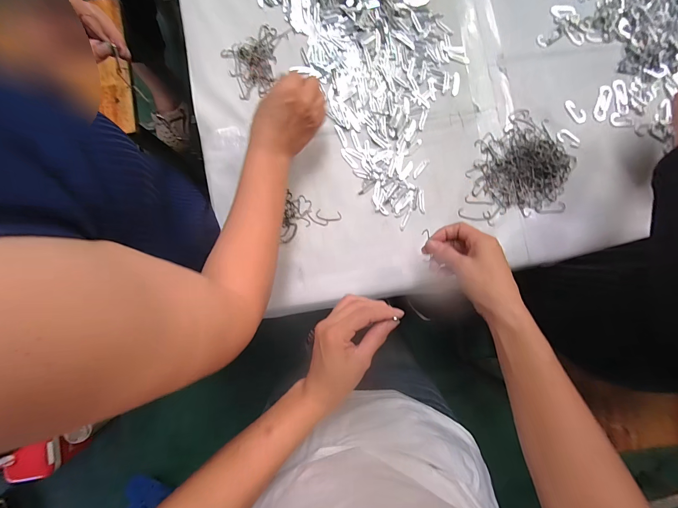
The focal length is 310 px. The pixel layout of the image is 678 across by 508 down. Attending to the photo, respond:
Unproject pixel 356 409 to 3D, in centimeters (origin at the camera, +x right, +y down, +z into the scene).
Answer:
(2.1, 19.4, 39.0)

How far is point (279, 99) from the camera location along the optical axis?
35.5cm

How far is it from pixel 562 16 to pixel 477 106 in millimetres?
200

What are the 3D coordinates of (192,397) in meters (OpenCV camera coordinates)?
(-0.555, 0.545, 1.192)

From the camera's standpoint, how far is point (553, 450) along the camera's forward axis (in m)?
0.278

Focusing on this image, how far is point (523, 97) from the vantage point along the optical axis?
18.98 inches

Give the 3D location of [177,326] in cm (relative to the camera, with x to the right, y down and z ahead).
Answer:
(-10.9, 4.9, 21.2)

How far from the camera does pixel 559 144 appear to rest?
0.477 meters

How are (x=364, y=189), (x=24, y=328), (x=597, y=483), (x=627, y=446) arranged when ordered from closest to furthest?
(x=24, y=328), (x=597, y=483), (x=364, y=189), (x=627, y=446)

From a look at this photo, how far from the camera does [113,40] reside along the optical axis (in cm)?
33.5

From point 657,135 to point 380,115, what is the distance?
42.5cm

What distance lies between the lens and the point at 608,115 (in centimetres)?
48.3

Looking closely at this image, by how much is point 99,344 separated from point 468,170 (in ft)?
1.573

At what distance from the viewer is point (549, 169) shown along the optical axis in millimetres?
452

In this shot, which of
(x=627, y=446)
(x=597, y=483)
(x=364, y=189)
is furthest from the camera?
(x=627, y=446)

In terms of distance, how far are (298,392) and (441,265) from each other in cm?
21.6

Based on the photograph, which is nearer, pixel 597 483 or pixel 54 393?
pixel 54 393

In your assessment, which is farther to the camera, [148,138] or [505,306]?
[148,138]

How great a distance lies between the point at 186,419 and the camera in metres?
1.202

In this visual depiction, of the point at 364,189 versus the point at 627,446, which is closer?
the point at 364,189

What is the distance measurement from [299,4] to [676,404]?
39.47 inches

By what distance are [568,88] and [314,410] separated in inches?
23.14

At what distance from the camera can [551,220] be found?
1.535 feet
